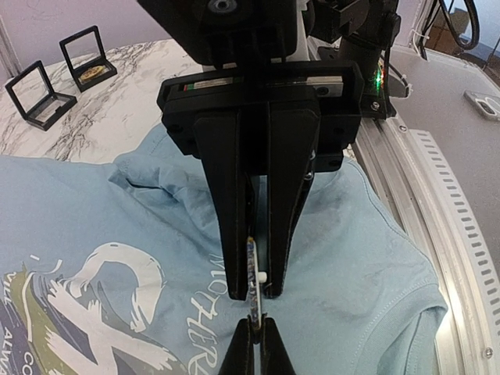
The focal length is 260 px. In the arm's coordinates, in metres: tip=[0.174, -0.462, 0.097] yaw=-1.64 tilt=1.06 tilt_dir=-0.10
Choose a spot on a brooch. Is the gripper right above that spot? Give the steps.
Brooch: pixel (254, 285)
Going straight down, the gripper lands at: (253, 342)
Error right in the picture ≈ -0.001 m
Error up in the picture ≈ 0.015 m
Picture right, in the arm's axes = (cos(yaw), sin(yaw)) = (cos(-1.64), sin(-1.64)) = (-0.069, -0.998)
Picture up, in the arm's axes = (-sin(yaw), cos(yaw)) = (0.998, -0.069)
Move = error right · picture right + error up · picture up = -0.001 · (-0.069, -0.998) + 0.015 · (0.998, -0.069) = (0.015, 0.000) m
New position = tip + move = (0.174, -0.462) + (0.015, 0.000) = (0.189, -0.462) m
Distance to move = √(0.015² + 0.000²) = 0.015 m
Lined up (within 0.02 m)? 0.015 < 0.02, so yes
